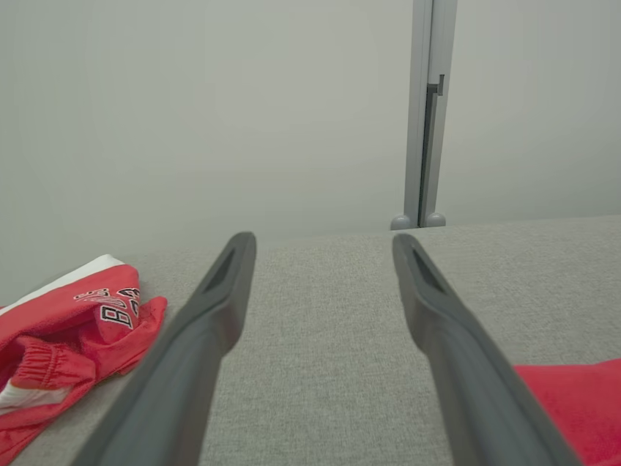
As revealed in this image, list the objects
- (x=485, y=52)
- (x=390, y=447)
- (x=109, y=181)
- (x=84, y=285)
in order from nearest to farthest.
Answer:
(x=390, y=447) < (x=84, y=285) < (x=485, y=52) < (x=109, y=181)

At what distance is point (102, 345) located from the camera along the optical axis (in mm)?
248

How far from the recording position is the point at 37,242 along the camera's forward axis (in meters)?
0.740

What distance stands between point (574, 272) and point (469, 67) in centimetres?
41.1

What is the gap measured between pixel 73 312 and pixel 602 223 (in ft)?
1.695

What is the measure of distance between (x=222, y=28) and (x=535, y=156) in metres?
0.595

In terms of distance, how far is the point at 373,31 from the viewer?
54.2 cm

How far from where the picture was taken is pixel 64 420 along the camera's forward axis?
0.232m

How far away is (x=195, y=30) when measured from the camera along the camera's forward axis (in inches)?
21.54

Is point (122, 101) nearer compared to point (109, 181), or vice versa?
point (122, 101)

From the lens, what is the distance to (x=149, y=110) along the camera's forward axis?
0.608 meters

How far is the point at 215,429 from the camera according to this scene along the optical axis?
21.4 cm

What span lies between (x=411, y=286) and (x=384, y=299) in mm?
220

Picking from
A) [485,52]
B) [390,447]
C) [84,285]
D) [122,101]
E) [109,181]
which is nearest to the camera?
[390,447]

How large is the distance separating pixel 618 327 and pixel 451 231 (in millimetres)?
187

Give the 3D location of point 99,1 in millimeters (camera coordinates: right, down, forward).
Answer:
(-319, -351, 530)

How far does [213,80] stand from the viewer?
584 millimetres

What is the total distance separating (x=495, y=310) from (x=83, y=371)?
287 millimetres

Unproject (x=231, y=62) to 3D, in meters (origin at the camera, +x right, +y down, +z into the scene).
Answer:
(-0.128, -0.275, 0.570)

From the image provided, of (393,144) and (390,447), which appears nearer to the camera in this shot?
(390,447)

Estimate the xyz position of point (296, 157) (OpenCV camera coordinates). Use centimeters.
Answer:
(-2.4, -13.8, 64.5)

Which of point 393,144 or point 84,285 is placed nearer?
point 84,285

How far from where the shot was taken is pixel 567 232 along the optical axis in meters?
0.368
